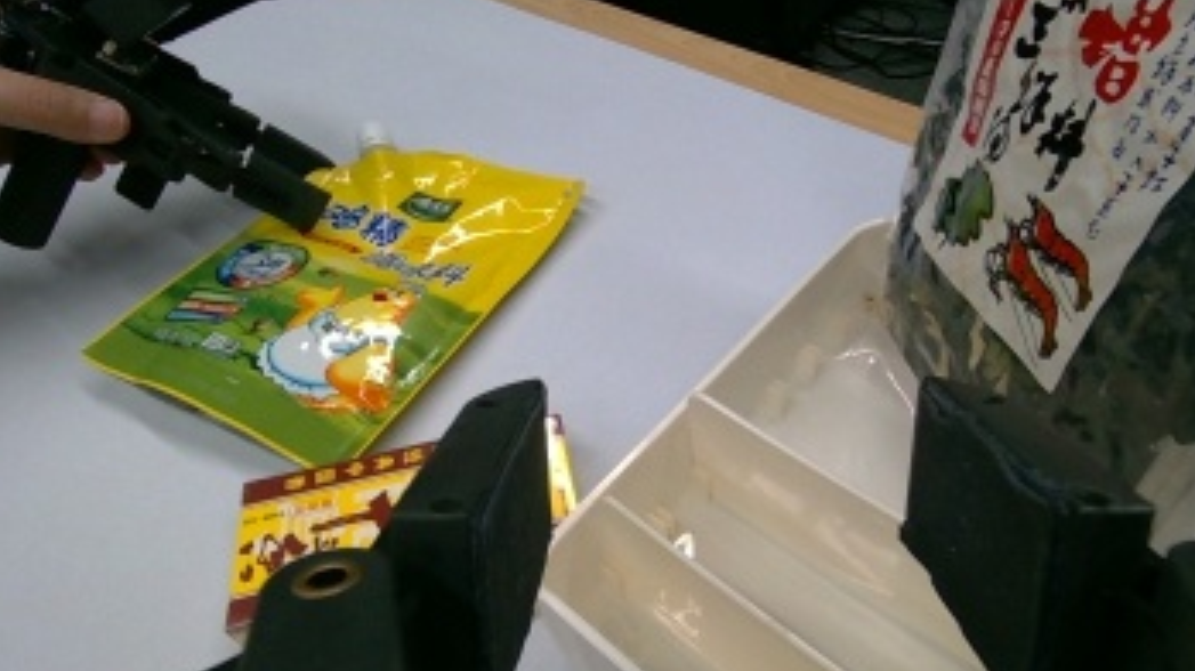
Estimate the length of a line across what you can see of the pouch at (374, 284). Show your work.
True size: about 20.1 cm
Endpoints: (205, 412), (525, 172)
Size in pixels = sqrt((525 - 205)^2 + (412 - 172)^2) = 400 px
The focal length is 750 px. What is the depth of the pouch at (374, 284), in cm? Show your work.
Distance from the camera = focal length * true size / size in pixels = 750 * 20.1 / 400 = 37.7 cm
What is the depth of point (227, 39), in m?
0.549
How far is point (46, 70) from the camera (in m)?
0.315
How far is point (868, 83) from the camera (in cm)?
173.7
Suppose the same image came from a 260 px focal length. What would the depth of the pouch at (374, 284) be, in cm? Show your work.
Distance from the camera = focal length * true size / size in pixels = 260 * 20.1 / 400 = 13.1 cm
